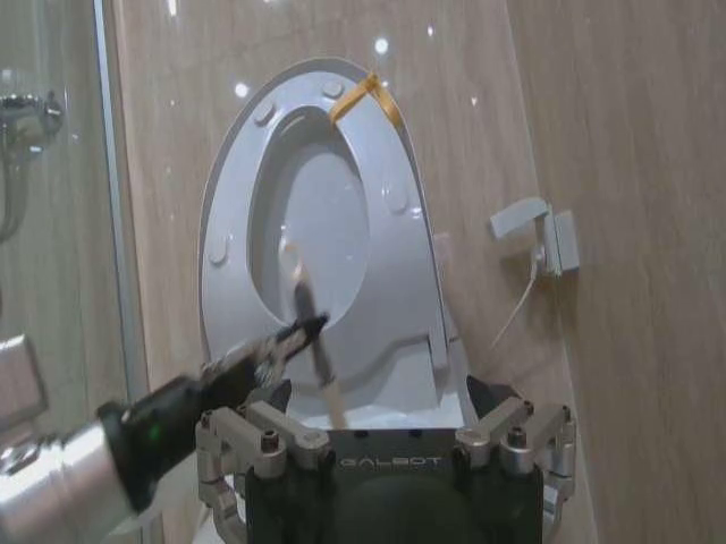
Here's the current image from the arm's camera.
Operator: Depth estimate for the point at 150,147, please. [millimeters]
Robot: 999 mm
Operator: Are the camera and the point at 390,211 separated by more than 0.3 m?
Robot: yes
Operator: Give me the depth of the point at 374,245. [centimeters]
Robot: 53.5 cm
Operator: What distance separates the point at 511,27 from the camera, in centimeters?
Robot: 88.3 cm
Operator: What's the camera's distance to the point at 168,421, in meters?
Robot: 0.275 m
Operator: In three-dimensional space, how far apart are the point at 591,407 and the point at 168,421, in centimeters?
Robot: 76.8 cm
